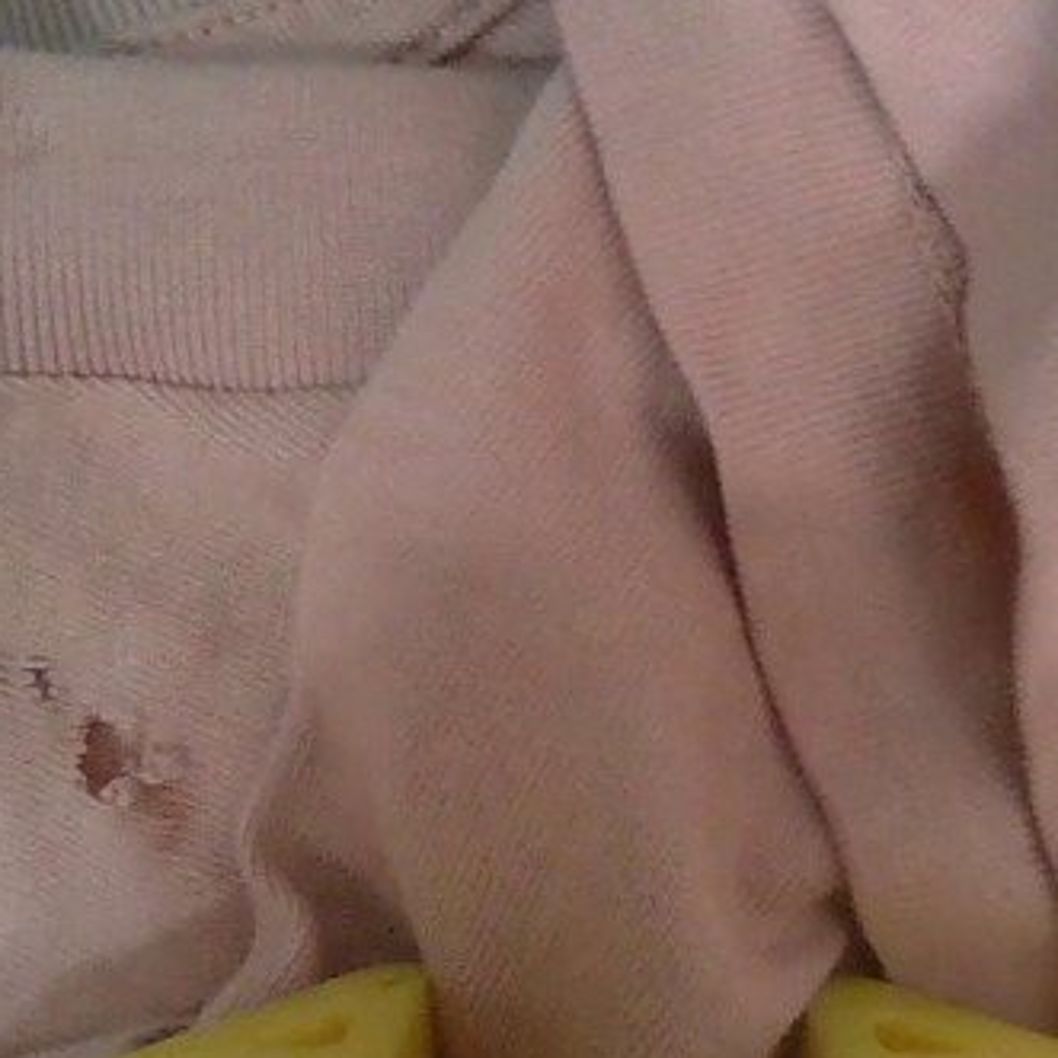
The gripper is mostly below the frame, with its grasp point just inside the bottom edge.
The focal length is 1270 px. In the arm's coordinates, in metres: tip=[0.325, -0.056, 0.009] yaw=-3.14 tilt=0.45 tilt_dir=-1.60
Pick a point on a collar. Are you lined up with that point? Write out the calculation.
Collar: pixel (55, 212)
Where the gripper would land: (610, 1030)
Gap right in the image ≈ -0.041 m
Gap up in the image ≈ 0.061 m
Image right, in the arm's axes = (cos(yaw), sin(yaw)) = (cos(-3.14), sin(-3.14)) = (-1.000, -0.002)
Image up, in the arm's axes = (-sin(yaw), cos(yaw)) = (0.002, -1.000)
Move = gap right · image right + gap up · image up = -0.041 · (-1.000, -0.002) + 0.061 · (0.002, -1.000) = (0.041, -0.061) m
New position = tip + move = (0.325, -0.056) + (0.041, -0.061) = (0.366, -0.117) m
Distance to move = √(0.041² + (-0.061)²) = 0.073 m
Lined up (within 0.02 m)? 0.073 ≥ 0.02, so no
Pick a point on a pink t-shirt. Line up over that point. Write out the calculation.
Pink t-shirt: pixel (599, 755)
Where the gripper would land: (610, 1030)
Gap right in the image ≈ -0.001 m
Gap up in the image ≈ 0.021 m
Image right, in the arm's axes = (cos(yaw), sin(yaw)) = (cos(-3.14), sin(-3.14)) = (-1.000, -0.002)
Image up, in the arm's axes = (-sin(yaw), cos(yaw)) = (0.002, -1.000)
Move = gap right · image right + gap up · image up = -0.001 · (-1.000, -0.002) + 0.021 · (0.002, -1.000) = (0.001, -0.021) m
New position = tip + move = (0.325, -0.056) + (0.001, -0.021) = (0.326, -0.077) m
Distance to move = √(0.001² + (-0.021)²) = 0.021 m
Lined up to begin with (within 0.02 m)? 0.021 ≥ 0.02, so no
